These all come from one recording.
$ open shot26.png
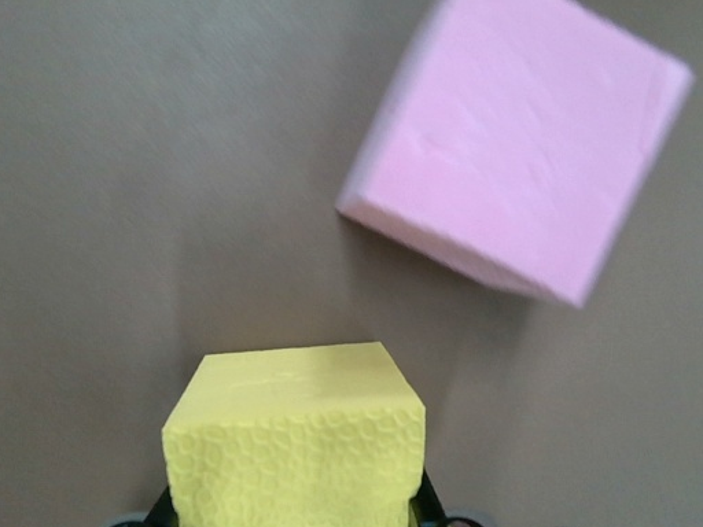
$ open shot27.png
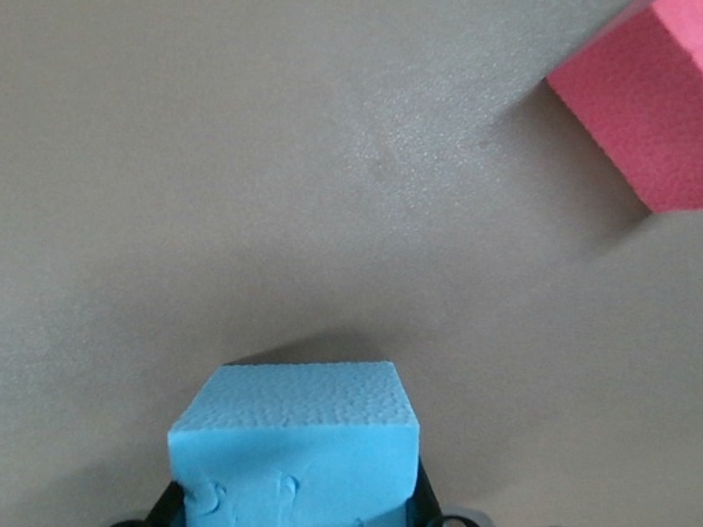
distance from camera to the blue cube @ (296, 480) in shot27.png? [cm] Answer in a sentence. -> The photo places the blue cube @ (296, 480) in shot27.png at a depth of 12.2 centimetres.
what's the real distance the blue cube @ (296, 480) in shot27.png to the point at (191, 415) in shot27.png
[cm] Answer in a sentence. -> As the crow flies, the blue cube @ (296, 480) in shot27.png to the point at (191, 415) in shot27.png is 3.2 centimetres.
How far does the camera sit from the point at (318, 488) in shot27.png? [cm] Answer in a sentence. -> The depth of the point at (318, 488) in shot27.png is 12.2 centimetres.
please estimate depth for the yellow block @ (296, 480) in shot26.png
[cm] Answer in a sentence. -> By my estimate, the yellow block @ (296, 480) in shot26.png is 11.8 centimetres from the camera.
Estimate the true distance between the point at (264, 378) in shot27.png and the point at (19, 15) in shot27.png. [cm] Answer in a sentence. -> The estimated distance from the point at (19, 15) in shot27.png to the point at (264, 378) in shot27.png is 14.0 centimetres.
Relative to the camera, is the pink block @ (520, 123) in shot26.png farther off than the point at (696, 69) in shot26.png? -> no
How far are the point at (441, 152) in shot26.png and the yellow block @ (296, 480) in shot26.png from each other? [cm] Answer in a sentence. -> The distance from the point at (441, 152) in shot26.png to the yellow block @ (296, 480) in shot26.png is 8.3 centimetres.
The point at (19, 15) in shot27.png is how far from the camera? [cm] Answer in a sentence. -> Relative to the camera, the point at (19, 15) in shot27.png sits at a depth of 17.0 centimetres.
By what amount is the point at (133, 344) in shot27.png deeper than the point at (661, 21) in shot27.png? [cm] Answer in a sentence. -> Behind the point at (661, 21) in shot27.png, at a greater camera distance, sits the point at (133, 344) in shot27.png, by 5.5 centimetres.
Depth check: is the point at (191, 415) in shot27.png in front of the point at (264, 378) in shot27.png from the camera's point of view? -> yes
